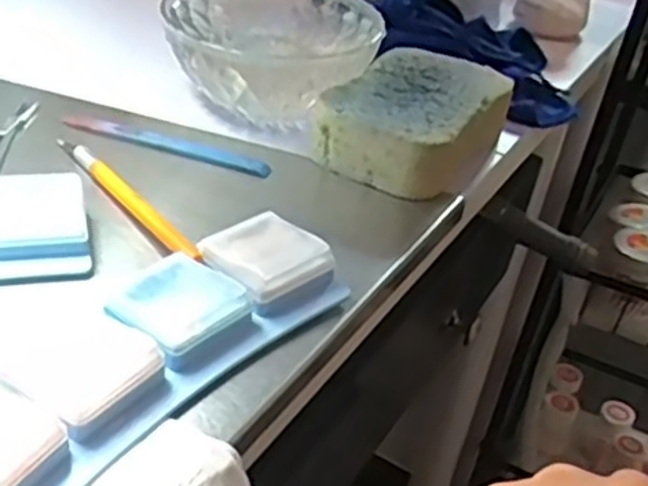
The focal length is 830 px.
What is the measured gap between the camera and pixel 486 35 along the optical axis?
565 millimetres

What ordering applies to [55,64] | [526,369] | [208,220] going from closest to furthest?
1. [208,220]
2. [55,64]
3. [526,369]

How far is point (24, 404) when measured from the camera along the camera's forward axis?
0.851 ft

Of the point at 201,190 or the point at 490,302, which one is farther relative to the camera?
the point at 490,302

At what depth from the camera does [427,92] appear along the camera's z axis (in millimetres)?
461

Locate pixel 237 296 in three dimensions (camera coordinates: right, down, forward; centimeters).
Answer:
(-3.3, 2.1, 31.3)

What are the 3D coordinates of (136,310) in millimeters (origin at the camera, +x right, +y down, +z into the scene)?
(-69, 25, 300)

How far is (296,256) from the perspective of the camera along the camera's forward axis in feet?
1.11

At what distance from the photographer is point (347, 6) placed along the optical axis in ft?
1.68

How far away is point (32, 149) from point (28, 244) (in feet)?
0.33

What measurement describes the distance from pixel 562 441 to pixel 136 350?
757 mm

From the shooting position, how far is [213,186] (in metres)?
0.41

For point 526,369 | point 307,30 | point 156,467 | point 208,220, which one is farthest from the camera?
point 526,369

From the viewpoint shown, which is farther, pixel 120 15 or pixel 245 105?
pixel 120 15

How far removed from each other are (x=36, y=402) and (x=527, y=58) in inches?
16.55

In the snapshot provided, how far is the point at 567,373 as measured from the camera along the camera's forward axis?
38.24 inches

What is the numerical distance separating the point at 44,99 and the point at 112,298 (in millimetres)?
198

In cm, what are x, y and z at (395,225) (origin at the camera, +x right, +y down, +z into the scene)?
(3.4, -0.8, 40.5)

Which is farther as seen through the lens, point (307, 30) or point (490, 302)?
point (490, 302)

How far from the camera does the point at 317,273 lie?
34.0 cm

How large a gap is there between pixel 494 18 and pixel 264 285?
15.52 inches

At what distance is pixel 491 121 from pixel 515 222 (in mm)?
89

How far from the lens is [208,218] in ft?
1.27
